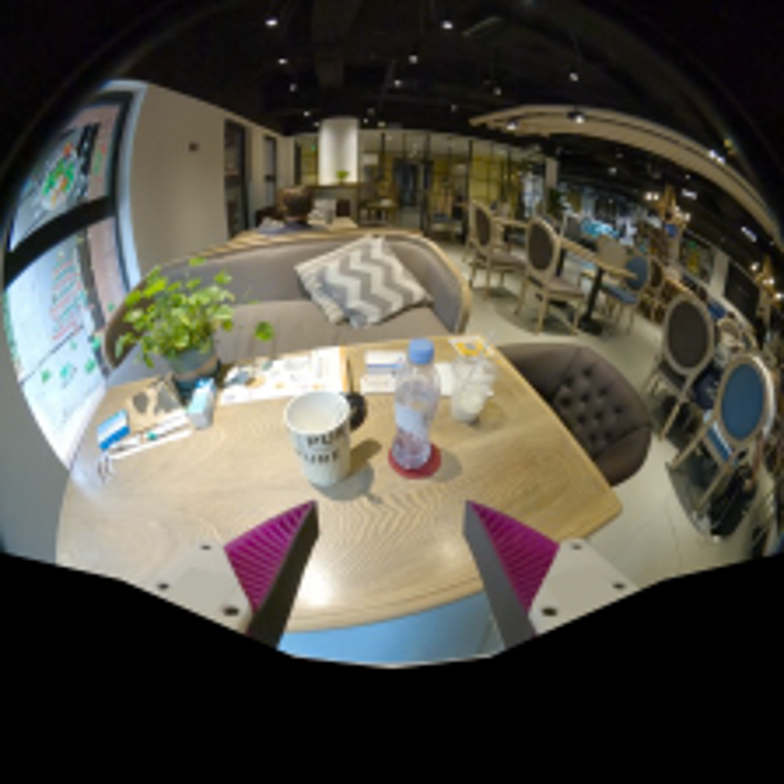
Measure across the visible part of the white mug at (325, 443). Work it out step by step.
Physical size ≈ 13.9 cm
Endpoints: (325, 393), (325, 484)
Size in the image = 484 − 393 = 91 px
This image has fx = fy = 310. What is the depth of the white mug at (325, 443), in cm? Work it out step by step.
Depth = focal length × physical size / size in the image = 310 × 13.9 / 91 = 47.4 cm
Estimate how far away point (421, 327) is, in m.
1.346
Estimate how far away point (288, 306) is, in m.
1.431
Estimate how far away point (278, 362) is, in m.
0.719
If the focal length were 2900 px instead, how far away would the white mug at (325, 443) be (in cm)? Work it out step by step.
Depth = focal length × physical size / size in the image = 2900 × 13.9 / 91 = 443.0 cm
